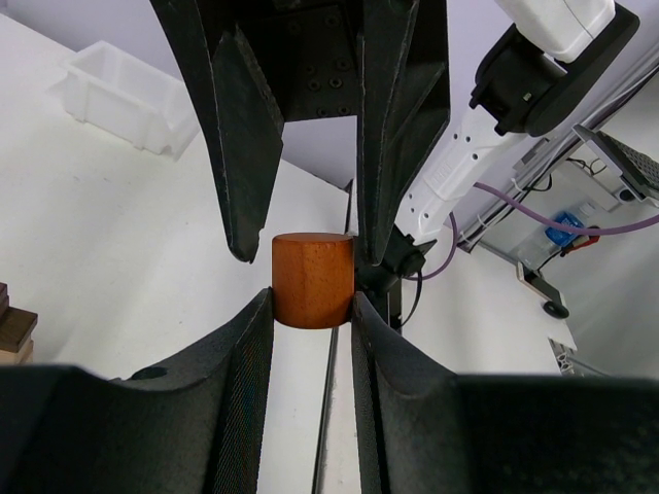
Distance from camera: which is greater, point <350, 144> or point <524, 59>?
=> Point <350, 144>
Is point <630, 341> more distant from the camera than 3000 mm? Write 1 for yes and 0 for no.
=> 0
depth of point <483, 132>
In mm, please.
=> 450 mm
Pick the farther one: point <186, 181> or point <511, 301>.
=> Point <511, 301>
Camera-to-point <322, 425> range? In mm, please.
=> 483 mm
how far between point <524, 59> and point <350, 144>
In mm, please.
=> 458 mm
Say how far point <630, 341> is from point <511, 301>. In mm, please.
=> 778 mm
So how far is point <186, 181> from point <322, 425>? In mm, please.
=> 426 mm
